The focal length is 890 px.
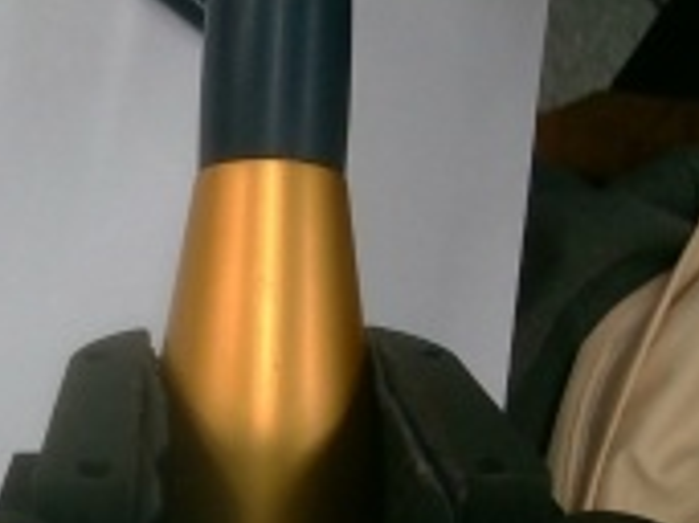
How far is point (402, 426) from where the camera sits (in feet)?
0.263

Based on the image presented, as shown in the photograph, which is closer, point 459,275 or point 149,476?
point 149,476

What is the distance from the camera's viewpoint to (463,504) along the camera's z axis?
0.070m

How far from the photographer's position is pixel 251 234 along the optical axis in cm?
7.9

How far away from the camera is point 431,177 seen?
26.0cm

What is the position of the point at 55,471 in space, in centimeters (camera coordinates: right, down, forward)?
(-2.3, 1.7, 6.7)

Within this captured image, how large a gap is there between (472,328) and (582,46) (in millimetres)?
1015

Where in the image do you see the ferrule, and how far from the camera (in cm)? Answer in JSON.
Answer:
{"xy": [267, 390], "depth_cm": 7.6}

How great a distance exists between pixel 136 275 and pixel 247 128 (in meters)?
0.142

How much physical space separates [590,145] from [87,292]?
352 millimetres

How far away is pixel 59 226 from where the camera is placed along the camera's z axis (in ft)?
0.698

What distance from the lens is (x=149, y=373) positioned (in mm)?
82

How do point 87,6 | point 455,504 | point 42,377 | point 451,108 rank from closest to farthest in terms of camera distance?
point 455,504
point 42,377
point 87,6
point 451,108

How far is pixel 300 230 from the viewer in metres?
0.080

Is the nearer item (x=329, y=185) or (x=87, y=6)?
(x=329, y=185)

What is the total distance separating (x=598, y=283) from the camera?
345 millimetres

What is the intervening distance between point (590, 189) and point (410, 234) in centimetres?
14.3

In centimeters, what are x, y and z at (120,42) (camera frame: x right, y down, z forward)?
(-6.2, -5.9, 24.0)
